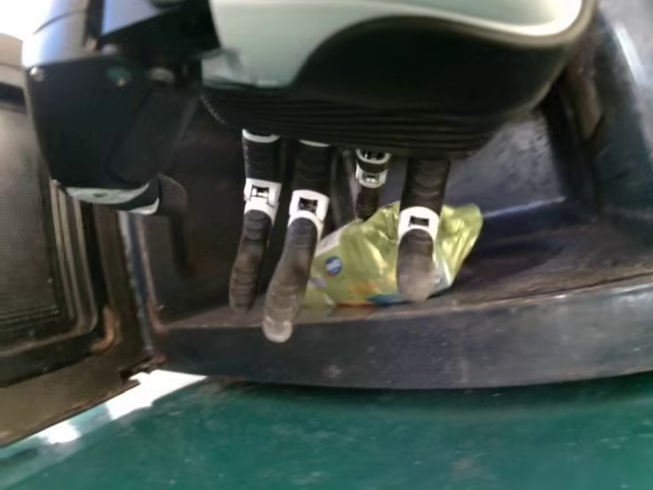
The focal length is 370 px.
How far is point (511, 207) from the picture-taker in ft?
1.215

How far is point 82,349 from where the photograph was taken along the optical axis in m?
0.201

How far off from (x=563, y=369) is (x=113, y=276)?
0.885 feet

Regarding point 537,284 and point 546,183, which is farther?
point 546,183

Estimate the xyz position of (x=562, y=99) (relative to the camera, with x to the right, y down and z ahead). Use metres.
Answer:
(0.218, -0.119, 0.315)

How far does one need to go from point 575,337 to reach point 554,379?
18mm

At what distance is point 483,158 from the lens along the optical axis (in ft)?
1.261

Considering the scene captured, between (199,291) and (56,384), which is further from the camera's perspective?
(199,291)

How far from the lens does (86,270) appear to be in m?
0.219

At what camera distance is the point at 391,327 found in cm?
14.5

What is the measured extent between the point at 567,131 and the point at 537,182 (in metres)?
0.062

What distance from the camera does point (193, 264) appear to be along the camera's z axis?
0.876 feet

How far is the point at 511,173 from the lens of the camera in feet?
1.205

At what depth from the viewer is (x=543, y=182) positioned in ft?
1.141

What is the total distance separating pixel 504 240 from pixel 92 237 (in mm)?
364

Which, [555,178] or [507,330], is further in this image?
[555,178]

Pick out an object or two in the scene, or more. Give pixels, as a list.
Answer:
- packet (362, 260)

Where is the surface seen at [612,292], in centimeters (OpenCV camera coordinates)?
(8.9, 2.4, 10.1)
